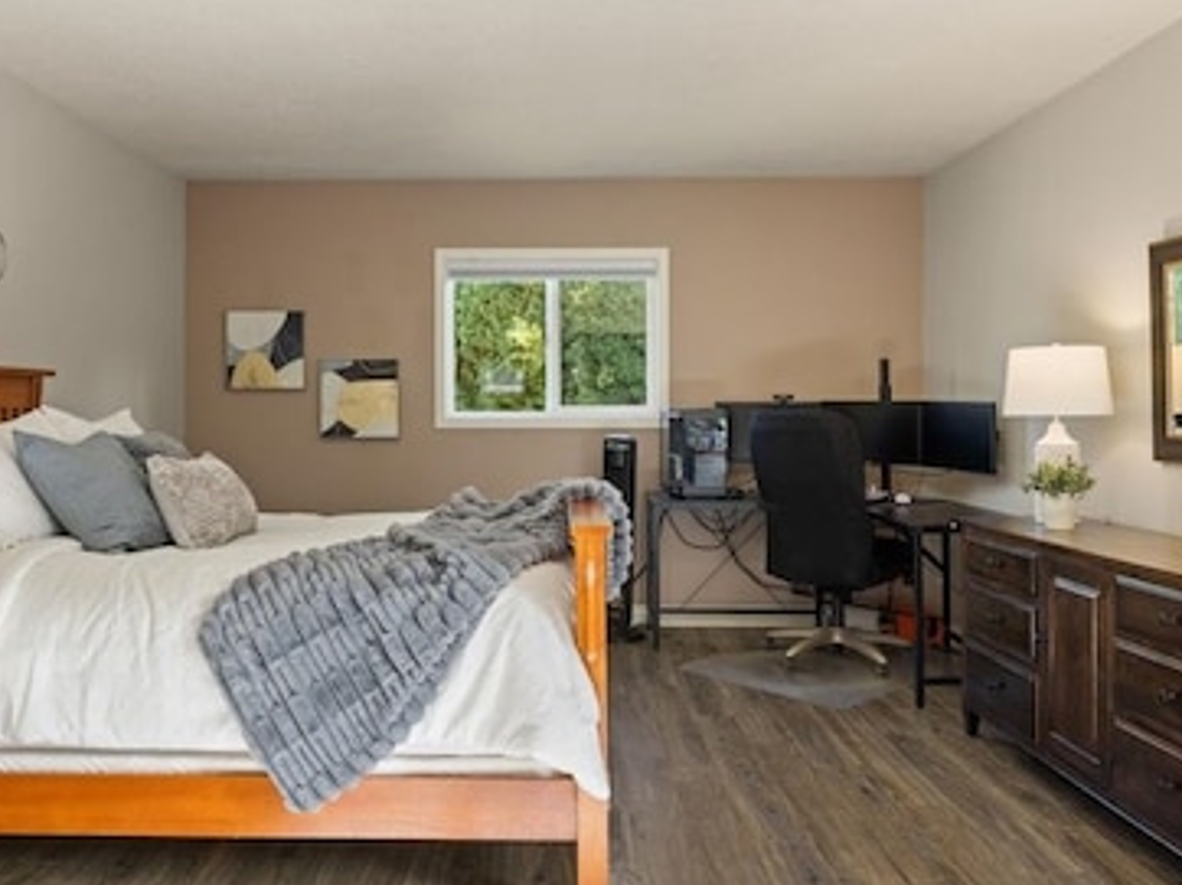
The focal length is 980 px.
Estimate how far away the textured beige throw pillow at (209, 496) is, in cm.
288.3
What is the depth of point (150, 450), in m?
3.199
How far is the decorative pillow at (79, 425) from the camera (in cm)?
308.3
